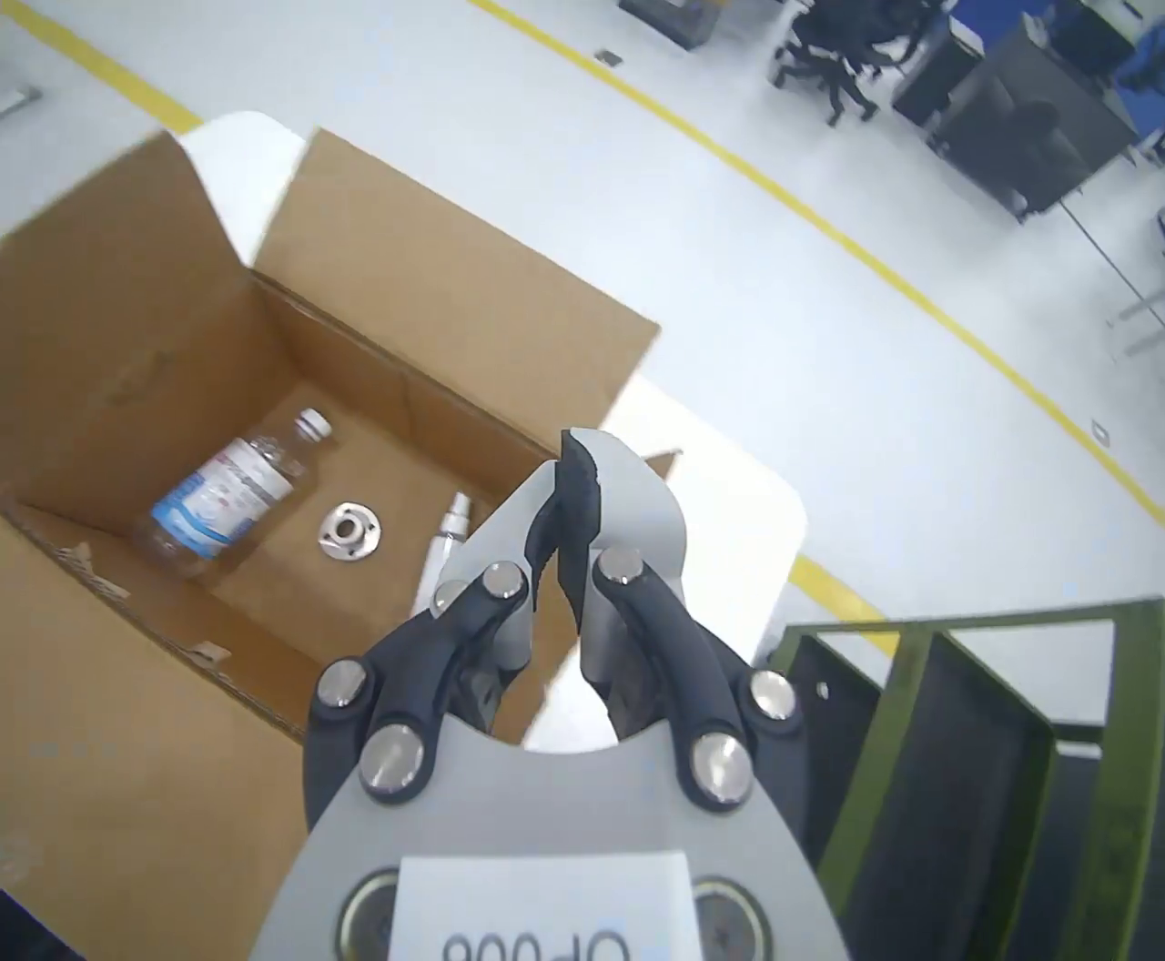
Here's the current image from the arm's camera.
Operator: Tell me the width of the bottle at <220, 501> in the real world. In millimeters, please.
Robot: Approx. 64 mm.
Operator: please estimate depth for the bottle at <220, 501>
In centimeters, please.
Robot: Approx. 35.8 cm.
